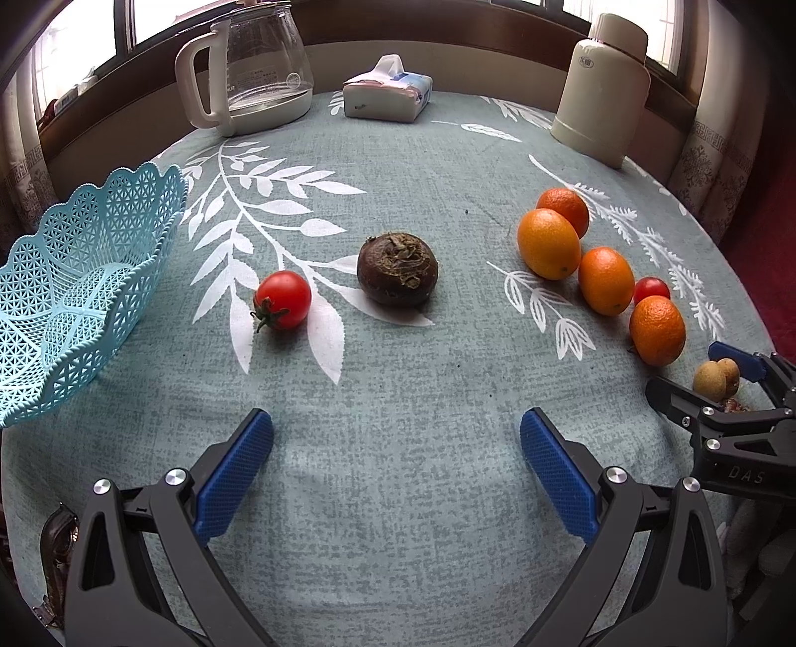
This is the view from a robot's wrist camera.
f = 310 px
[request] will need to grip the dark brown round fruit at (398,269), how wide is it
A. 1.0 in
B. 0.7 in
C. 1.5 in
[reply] C
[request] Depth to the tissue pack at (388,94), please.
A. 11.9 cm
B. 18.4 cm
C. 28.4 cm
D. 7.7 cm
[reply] C
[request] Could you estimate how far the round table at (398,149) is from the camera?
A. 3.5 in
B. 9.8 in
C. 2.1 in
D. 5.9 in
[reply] B
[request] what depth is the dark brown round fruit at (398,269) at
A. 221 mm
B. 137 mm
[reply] B
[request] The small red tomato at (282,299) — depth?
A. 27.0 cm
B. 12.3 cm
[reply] B
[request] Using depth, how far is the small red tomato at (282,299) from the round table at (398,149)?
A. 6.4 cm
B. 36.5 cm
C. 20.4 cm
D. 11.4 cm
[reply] C
